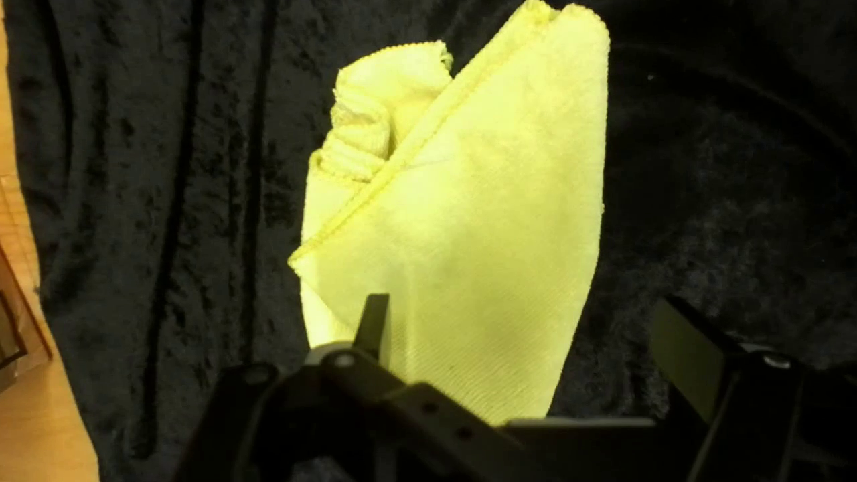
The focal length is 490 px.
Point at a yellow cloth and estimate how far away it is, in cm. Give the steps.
Position in the image: (453, 208)
Edge pixels: (309, 167), (599, 227)
Apparent span = √((599 - 309)² + (227 - 167)²) = 296 px
True span ≈ 11.4 cm
Depth = focal length · true span / apparent span = 490 · 11.4 / 296 = 18.9 cm
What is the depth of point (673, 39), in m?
0.204
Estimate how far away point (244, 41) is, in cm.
22.3
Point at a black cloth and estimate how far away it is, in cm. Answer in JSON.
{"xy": [174, 99], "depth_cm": 23.3}
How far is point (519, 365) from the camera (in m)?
0.186
